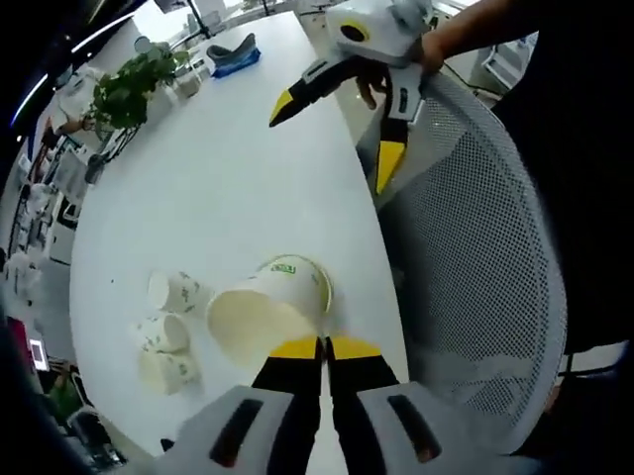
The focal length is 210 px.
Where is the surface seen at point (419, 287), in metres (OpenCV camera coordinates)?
(0.143, 0.074, 0.277)

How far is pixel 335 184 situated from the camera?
0.986 ft

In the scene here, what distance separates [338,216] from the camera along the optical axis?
0.932ft

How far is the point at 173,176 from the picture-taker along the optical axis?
1.202ft

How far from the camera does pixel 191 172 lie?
14.09 inches

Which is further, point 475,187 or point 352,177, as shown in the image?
point 352,177

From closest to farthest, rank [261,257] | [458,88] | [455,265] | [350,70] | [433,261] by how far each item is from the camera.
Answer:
[458,88] → [350,70] → [455,265] → [433,261] → [261,257]

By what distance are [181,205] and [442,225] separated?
1.424 ft

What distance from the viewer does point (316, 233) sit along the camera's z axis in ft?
0.921

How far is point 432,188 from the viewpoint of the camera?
0.795 feet

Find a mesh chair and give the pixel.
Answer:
(476,247)

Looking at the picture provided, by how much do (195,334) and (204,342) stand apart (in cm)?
2.1

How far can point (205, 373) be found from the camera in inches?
9.21

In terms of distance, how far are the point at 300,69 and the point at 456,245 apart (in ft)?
1.816

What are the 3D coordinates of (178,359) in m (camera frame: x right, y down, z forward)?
(-0.207, 0.178, 0.213)

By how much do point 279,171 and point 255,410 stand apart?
0.321m

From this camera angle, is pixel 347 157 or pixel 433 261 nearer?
pixel 433 261

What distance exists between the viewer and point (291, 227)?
0.946 feet
